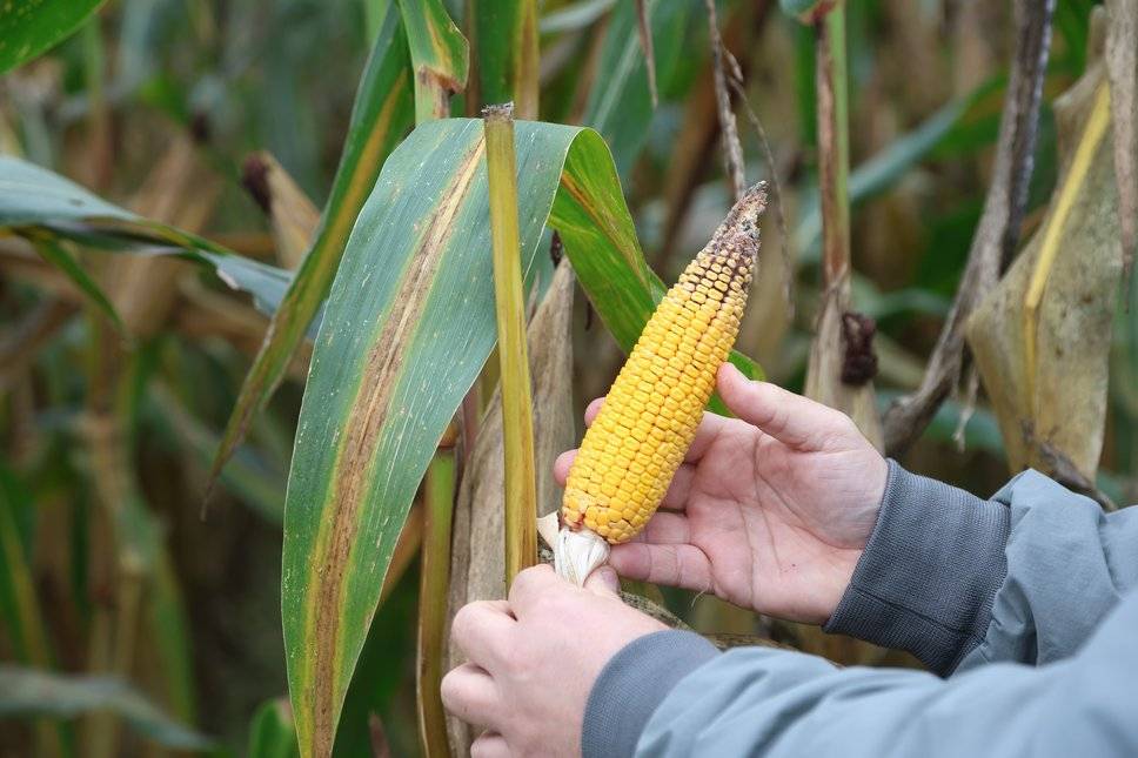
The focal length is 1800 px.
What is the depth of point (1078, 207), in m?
1.06
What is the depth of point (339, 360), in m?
0.81
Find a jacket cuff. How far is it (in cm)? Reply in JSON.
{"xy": [928, 572], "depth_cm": 88.7}
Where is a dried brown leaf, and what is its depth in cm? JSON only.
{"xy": [487, 463], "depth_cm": 89.6}
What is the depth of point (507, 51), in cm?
96.5
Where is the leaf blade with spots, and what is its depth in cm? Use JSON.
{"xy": [336, 222], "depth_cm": 97.6}
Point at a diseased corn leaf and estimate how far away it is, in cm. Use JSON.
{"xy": [422, 368], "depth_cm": 81.2}
